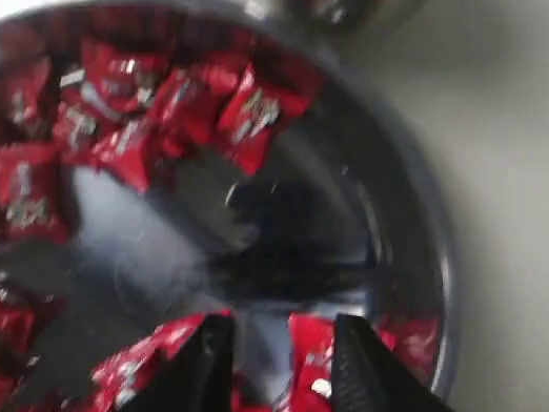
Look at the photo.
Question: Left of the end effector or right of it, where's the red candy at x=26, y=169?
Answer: The red candy at x=26, y=169? left.

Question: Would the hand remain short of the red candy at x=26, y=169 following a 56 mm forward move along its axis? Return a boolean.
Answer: True

